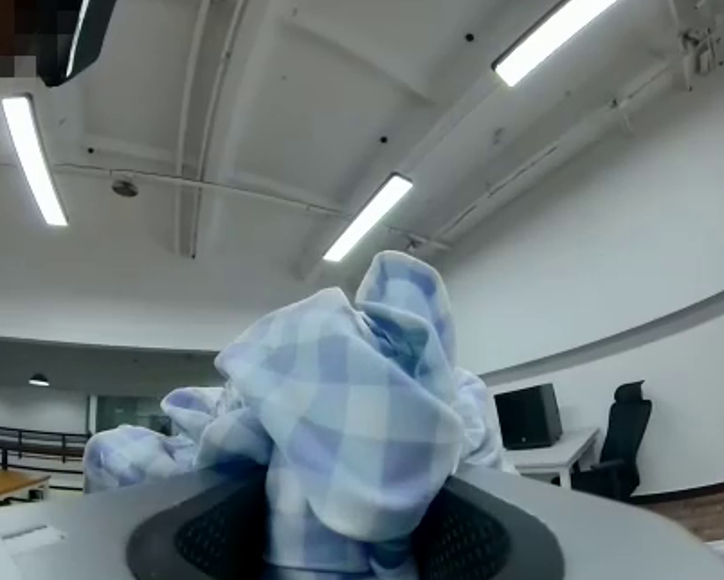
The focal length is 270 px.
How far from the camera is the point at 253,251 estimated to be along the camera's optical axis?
11.617 ft

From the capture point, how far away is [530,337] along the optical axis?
8.096 feet

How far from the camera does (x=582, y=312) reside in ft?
6.826

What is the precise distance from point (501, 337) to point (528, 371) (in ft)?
1.487

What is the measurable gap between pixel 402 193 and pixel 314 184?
1.068 metres

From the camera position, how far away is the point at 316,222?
325.2 centimetres

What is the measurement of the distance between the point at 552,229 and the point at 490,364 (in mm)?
1531

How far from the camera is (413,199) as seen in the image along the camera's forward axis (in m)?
2.926

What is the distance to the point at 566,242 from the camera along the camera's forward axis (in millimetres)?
2260

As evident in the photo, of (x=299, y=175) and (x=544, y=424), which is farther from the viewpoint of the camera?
(x=299, y=175)

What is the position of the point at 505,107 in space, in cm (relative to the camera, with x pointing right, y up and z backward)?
(121.6, 156.3, -199.2)

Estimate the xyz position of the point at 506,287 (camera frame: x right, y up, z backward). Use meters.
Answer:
(1.543, 0.051, -2.745)

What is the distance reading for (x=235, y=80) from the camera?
1.541 meters

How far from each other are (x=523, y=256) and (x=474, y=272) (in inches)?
24.13

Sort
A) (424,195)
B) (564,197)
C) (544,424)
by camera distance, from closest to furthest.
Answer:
1. (544,424)
2. (564,197)
3. (424,195)

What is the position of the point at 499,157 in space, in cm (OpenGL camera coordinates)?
(135.0, 131.2, -244.3)

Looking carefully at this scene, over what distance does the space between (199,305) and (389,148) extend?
2783 mm

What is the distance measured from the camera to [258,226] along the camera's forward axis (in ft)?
10.349

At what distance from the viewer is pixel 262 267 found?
373.9 centimetres

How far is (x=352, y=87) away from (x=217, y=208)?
69.64 inches

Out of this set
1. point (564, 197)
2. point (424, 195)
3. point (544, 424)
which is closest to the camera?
point (544, 424)

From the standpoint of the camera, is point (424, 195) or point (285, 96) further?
point (424, 195)
